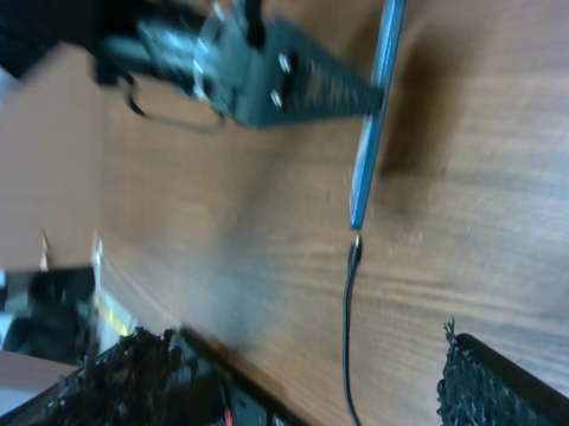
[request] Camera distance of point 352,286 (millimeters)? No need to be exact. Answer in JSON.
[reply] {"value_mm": 384}
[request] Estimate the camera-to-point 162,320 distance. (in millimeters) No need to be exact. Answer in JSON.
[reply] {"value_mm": 697}
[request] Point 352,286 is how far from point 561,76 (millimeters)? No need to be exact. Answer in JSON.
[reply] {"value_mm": 248}
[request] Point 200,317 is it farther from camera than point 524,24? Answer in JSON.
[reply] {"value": true}
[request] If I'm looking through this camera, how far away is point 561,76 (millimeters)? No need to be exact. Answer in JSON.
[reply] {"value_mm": 252}
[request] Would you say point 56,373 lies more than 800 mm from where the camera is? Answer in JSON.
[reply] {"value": false}
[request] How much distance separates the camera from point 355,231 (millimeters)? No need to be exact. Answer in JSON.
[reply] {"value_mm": 384}
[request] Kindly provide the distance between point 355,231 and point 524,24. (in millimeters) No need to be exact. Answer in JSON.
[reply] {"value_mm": 222}
